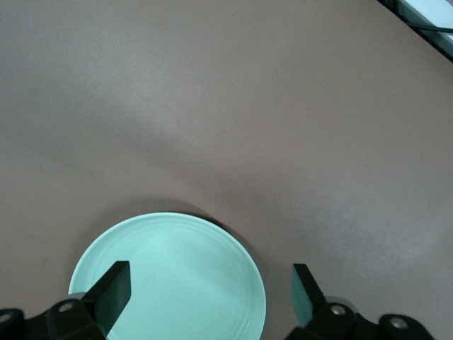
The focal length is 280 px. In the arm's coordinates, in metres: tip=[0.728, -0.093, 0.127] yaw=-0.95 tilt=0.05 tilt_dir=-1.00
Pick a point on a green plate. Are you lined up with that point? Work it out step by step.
Green plate: pixel (199, 288)
Spot straight below the gripper: (212, 227)
Error right in the picture ~ -0.017 m
Error up in the picture ~ -0.076 m
Picture right, in the arm's axes = (cos(yaw), sin(yaw)) = (cos(-0.95), sin(-0.95)) = (0.582, -0.813)
Picture up, in the arm's axes = (-sin(yaw), cos(yaw)) = (0.813, 0.582)
Move = error right * picture right + error up * picture up = -0.017 * (0.582, -0.813) + (-0.076) * (0.813, 0.582) = (-0.072, -0.030) m
Target = tip + move = (0.728, -0.093) + (-0.072, -0.030) = (0.656, -0.123) m
Distance to move = sqrt((-0.072)**2 + (-0.030)**2) = 0.078 m
Lined up (within 0.02 m)? 0.078 >= 0.02, so no
